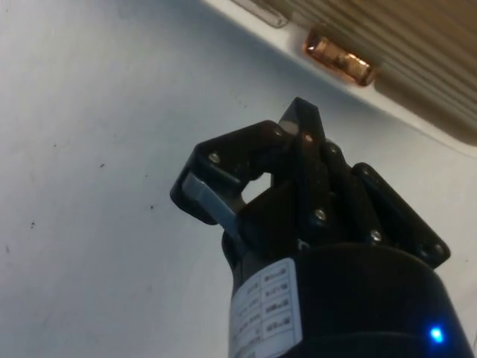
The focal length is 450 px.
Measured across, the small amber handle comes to 0.5 inches.
